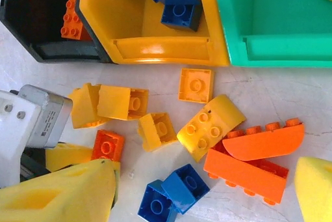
(1) gripper pushed 62 mm where it points... still short of the yellow container at (158, 51)? Yes or no?
Solution: Yes.
(2) how far in front of the tool tip is the black container at (44, 51), along the approach
Report lengths in millimeters. Just the number.
Solution: 207
(3) Q: lateral offset of the black container at (44, 51) from the end effector's fingertips. Report lengths in millimeters.
Solution: 184 to the left
(4) how far is the green container at (307, 48) in front of gripper along the direction its pointing
Report lengths in millimeters. Just the number.
Solution: 102
(5) Which way should I jog the tool to line it up with the green container at (307, 48), left or right?
Solution: right
(6) The yellow container at (158, 51) sits on which side of the fingers, left or right?
Solution: left
